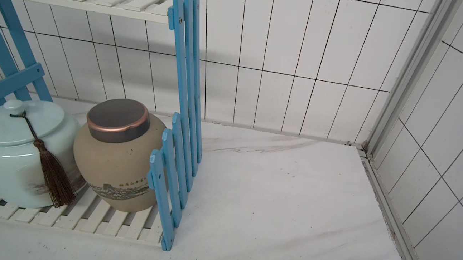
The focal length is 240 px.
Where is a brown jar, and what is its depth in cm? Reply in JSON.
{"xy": [120, 134], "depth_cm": 29.4}
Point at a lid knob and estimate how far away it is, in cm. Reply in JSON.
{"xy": [13, 106], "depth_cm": 30.7}
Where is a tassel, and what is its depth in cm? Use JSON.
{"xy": [58, 184], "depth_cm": 32.7}
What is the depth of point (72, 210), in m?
0.374
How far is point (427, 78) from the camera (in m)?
0.495
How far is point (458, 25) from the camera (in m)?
0.432
